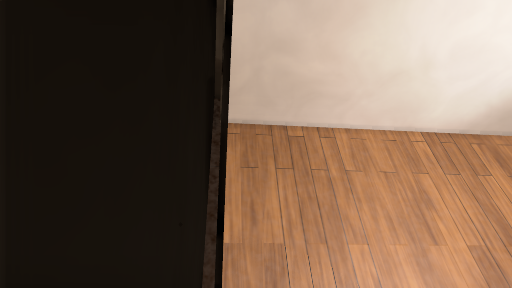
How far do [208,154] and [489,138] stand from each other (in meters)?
2.334

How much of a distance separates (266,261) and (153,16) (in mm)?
1750

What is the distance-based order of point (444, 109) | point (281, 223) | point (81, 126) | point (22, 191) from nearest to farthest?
point (22, 191), point (81, 126), point (281, 223), point (444, 109)

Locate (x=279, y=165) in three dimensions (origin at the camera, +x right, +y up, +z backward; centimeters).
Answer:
(15.9, -14.5, -240.7)

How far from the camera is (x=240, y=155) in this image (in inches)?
96.05

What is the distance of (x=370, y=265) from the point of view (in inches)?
75.78

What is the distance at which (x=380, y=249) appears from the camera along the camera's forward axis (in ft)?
6.575

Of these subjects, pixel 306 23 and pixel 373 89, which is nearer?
pixel 306 23

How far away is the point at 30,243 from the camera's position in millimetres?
115

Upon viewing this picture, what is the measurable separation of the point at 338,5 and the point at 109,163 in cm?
215.6

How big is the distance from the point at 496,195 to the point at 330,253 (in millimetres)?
1319

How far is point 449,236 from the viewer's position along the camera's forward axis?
2116 mm

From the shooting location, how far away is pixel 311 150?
8.356 ft

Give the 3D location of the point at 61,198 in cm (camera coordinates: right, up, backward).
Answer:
(-7.5, -2.1, -13.6)

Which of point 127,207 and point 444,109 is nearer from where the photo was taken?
point 127,207

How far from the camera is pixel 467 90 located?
257.4 cm

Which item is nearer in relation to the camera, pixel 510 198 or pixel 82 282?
pixel 82 282

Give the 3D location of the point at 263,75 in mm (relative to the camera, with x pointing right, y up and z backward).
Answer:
(51, 464, -2409)

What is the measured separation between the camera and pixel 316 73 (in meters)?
2.417

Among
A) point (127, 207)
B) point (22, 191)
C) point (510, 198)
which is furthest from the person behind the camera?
point (510, 198)

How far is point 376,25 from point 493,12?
0.712 metres

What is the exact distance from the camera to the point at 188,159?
68.9 centimetres

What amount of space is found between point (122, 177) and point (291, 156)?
2.285m
